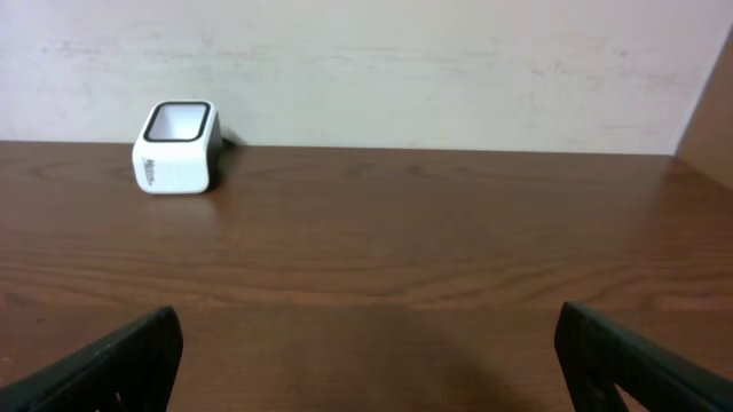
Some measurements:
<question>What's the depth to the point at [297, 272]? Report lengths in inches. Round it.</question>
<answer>about 14 in</answer>
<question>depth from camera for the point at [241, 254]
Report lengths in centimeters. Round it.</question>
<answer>about 38 cm</answer>
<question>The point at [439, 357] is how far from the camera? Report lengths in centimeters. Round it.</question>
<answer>about 28 cm</answer>
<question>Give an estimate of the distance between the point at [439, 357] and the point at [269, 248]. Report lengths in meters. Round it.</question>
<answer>about 0.20 m</answer>
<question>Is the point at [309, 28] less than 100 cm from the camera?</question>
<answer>yes</answer>
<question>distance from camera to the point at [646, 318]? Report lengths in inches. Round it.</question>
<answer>about 13 in</answer>
